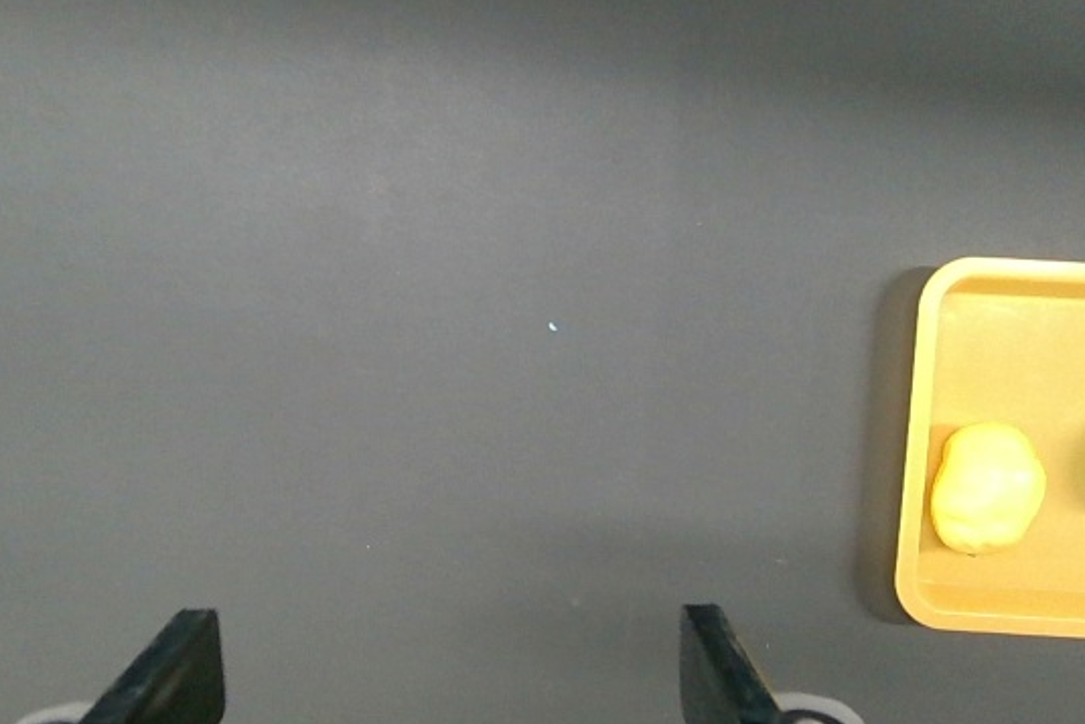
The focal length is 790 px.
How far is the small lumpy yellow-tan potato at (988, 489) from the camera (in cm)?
54.6
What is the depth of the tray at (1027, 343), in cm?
56.0
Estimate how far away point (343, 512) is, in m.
0.589
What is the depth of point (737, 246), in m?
0.569
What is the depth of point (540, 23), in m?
0.564
